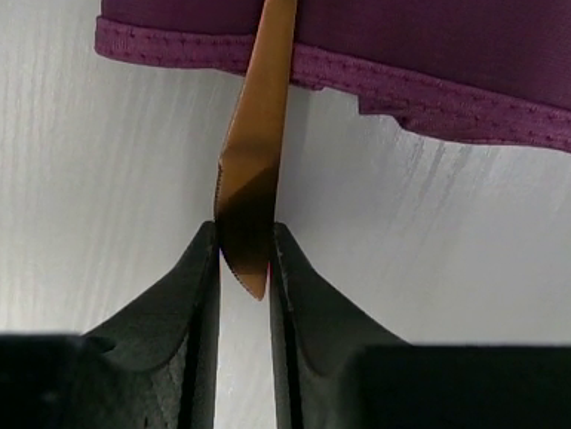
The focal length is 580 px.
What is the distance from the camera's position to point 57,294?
6.66 inches

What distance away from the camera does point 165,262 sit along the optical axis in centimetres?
16.2

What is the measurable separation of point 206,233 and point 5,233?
66 millimetres

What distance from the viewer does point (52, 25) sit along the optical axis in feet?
0.438

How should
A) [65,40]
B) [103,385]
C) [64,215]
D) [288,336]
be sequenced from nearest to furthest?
1. [103,385]
2. [288,336]
3. [65,40]
4. [64,215]

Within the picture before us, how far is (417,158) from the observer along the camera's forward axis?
14.4 centimetres

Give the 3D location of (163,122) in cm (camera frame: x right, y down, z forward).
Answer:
(-3.1, -2.3, 14.3)

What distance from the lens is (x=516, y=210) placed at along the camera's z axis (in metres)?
0.149

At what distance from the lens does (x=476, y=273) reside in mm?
158

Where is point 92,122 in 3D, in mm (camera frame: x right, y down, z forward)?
(-49, -23, 144)

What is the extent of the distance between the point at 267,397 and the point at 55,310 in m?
0.069

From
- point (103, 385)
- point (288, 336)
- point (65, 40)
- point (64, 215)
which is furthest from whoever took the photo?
point (64, 215)

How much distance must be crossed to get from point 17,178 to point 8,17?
0.141 feet

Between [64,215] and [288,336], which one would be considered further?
[64,215]

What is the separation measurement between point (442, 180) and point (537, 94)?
0.118 ft

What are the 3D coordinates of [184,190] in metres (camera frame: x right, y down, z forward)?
(-0.027, -0.006, 0.152)

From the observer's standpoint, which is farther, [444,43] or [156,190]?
[156,190]

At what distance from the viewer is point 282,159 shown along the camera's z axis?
5.74 inches

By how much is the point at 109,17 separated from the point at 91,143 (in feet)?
0.127

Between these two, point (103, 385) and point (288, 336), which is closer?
point (103, 385)

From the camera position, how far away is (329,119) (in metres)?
0.141

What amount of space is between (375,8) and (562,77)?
39mm

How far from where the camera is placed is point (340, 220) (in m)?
0.153
